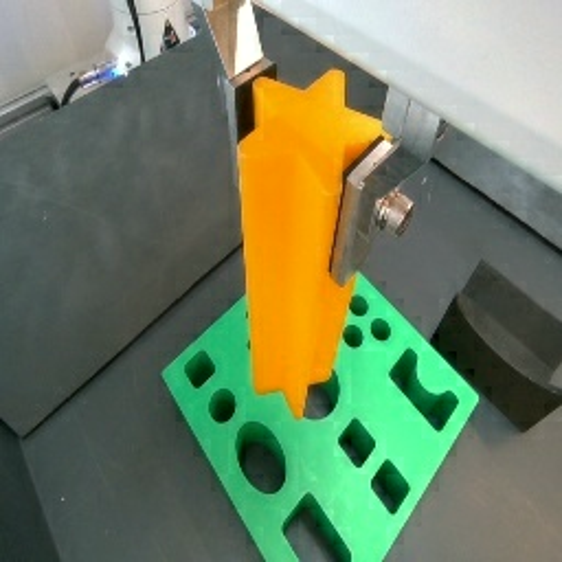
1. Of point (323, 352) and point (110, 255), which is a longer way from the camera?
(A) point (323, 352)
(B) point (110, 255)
(B) point (110, 255)
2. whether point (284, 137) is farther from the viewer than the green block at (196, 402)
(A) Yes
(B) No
(B) No
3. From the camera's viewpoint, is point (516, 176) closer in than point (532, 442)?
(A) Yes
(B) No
(B) No
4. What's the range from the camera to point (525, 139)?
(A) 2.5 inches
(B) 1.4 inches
(A) 2.5 inches
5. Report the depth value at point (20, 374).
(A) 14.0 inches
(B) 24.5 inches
(A) 14.0 inches
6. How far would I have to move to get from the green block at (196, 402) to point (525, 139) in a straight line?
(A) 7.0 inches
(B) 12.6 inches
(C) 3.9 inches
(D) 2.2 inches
(B) 12.6 inches
